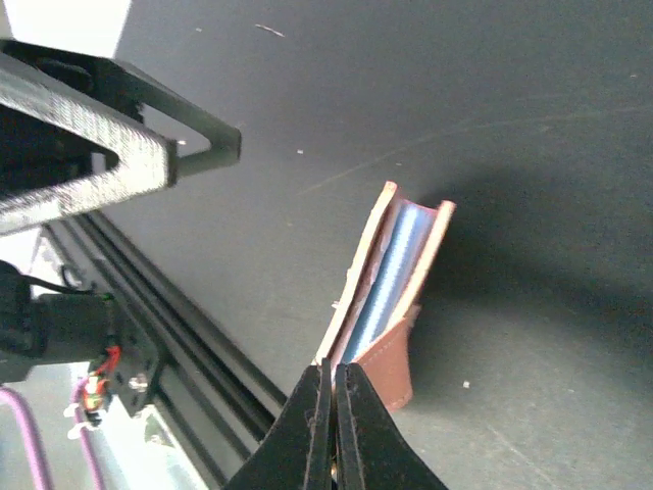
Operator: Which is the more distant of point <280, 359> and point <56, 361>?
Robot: Point <56, 361>.
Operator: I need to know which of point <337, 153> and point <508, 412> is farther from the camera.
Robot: Point <337, 153>.
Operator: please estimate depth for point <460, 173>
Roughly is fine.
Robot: ~8 inches.
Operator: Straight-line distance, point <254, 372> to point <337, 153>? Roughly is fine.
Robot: ~6 inches.
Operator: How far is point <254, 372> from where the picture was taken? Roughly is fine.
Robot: ~11 inches.
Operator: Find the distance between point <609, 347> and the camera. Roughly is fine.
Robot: ~6 inches.
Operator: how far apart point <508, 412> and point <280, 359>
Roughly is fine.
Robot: ~5 inches.
